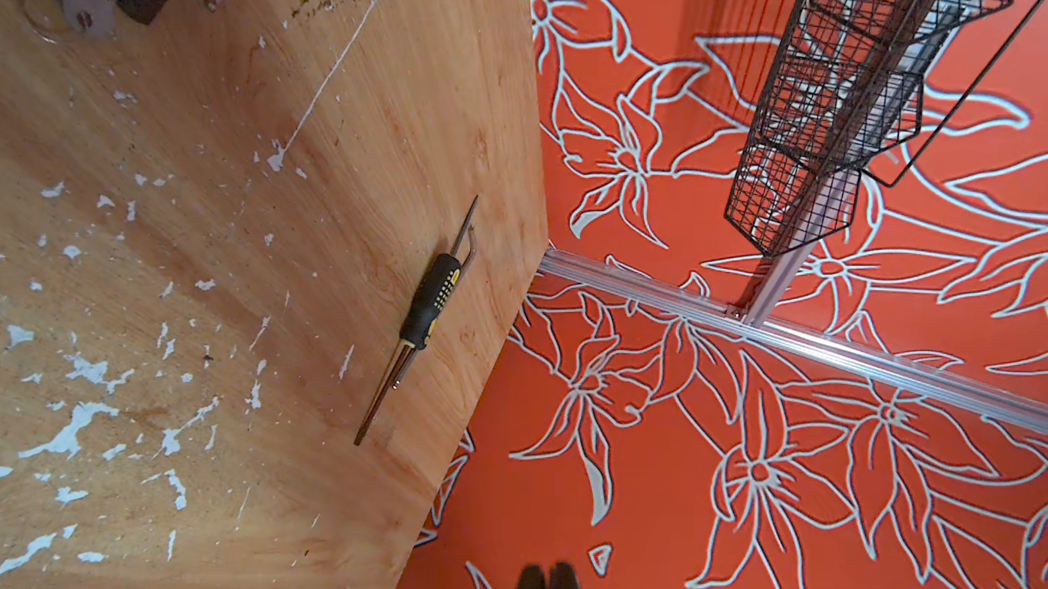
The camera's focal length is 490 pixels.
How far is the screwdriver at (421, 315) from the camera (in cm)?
49.6
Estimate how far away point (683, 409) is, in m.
0.841
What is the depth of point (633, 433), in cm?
82.8
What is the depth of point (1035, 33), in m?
0.417
